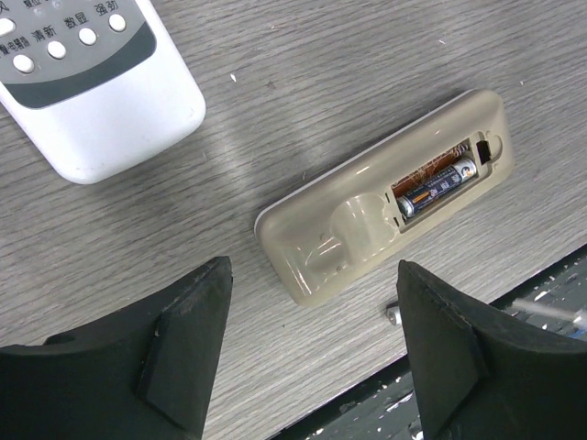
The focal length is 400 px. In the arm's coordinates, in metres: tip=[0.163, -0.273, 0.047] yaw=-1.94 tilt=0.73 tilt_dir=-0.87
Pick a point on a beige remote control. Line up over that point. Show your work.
Beige remote control: at (336, 234)
Where the gripper would land: (297, 257)
Gap right in the image ≈ 0.016 m
Gap up in the image ≈ 0.008 m
Image right, in the arm's axes = (cos(yaw), sin(yaw)) = (cos(-1.94), sin(-1.94)) = (-0.361, -0.933)
Image up, in the arm's axes = (-sin(yaw), cos(yaw)) = (0.933, -0.361)
Move = gap right × image right + gap up × image up = 0.016 × (-0.361, -0.933) + 0.008 × (0.933, -0.361) = (0.002, -0.018) m
New position = tip + move = (0.163, -0.273) + (0.002, -0.018) = (0.165, -0.291) m
Length of the move = √(0.002² + (-0.018)²) = 0.018 m
Already lined up (within 0.02 m)? 0.018 < 0.02, so yes
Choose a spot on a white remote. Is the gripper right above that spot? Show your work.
White remote: at (70, 82)
Where the gripper would land: (297, 257)
Gap right in the image ≈ -0.072 m
Gap up in the image ≈ 0.065 m
Image right, in the arm's axes = (cos(yaw), sin(yaw)) = (cos(-1.94), sin(-1.94)) = (-0.361, -0.933)
Image up, in the arm's axes = (-sin(yaw), cos(yaw)) = (0.933, -0.361)
Move = gap right × image right + gap up × image up = -0.072 × (-0.361, -0.933) + 0.065 × (0.933, -0.361) = (0.087, 0.044) m
New position = tip + move = (0.163, -0.273) + (0.087, 0.044) = (0.250, -0.229) m
Length of the move = √(0.087² + 0.044²) = 0.097 m
Lined up (within 0.02 m)? 0.097 ≥ 0.02, so no
